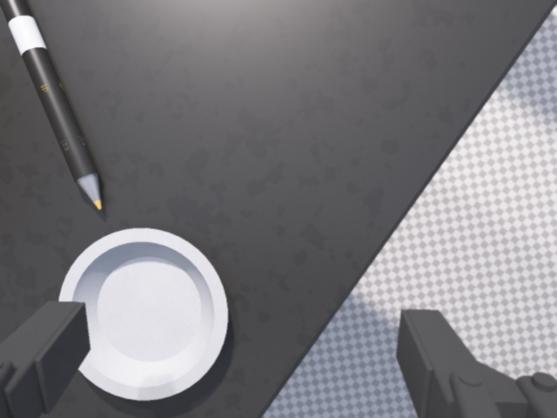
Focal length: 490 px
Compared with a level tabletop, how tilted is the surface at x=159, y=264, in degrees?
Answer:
0 degrees
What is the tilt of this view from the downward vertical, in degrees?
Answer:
3 degrees
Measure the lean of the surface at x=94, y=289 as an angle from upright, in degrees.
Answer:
42 degrees
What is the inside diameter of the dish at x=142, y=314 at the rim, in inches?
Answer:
2.1 in
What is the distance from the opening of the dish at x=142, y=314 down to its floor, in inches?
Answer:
0.3 in
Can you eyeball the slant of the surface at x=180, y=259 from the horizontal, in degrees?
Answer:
50 degrees
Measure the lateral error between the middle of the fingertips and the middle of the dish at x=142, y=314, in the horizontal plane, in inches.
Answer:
1.7 in
